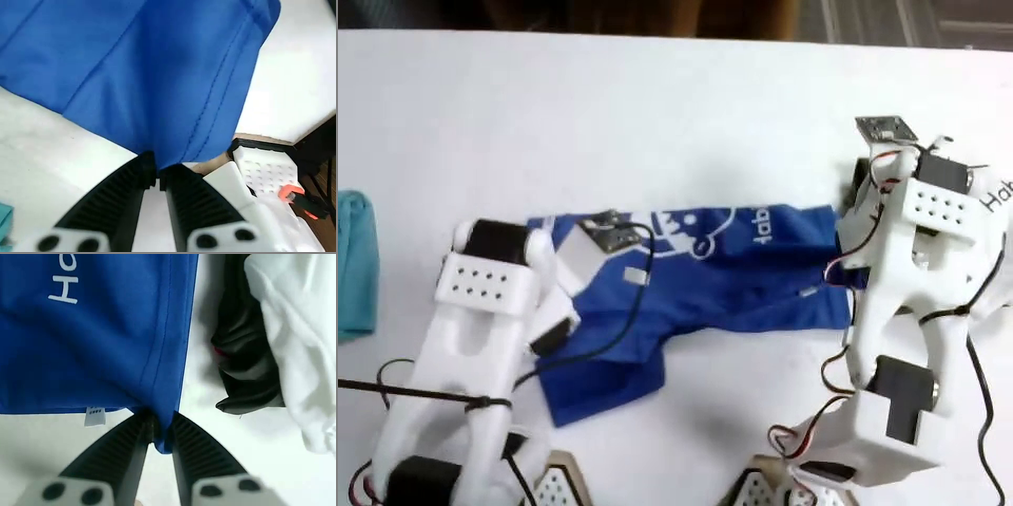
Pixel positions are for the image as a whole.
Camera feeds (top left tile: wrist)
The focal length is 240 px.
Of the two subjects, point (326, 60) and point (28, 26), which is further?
point (326, 60)

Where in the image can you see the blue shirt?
(158, 78)

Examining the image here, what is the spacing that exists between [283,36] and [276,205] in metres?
0.144

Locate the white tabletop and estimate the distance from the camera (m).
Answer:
(48, 136), 0.196 m

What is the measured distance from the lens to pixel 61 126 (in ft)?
0.632

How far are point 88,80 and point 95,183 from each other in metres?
0.105

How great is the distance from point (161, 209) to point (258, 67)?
169 millimetres

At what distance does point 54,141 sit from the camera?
7.83 inches

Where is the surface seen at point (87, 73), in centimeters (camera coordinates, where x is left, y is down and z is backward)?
(5.6, -3.7, -16.6)

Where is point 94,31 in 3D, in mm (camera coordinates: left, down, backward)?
(48, -62, -155)

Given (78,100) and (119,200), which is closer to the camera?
(119,200)

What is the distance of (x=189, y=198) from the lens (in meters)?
0.099

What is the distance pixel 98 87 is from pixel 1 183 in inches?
5.50

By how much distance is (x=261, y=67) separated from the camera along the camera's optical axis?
7.07 inches

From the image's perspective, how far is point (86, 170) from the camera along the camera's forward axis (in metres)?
0.217

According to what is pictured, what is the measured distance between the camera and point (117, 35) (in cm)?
15.8

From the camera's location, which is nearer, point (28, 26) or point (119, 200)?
point (119, 200)

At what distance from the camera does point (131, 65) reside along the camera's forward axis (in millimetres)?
164

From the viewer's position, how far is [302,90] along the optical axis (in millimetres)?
193
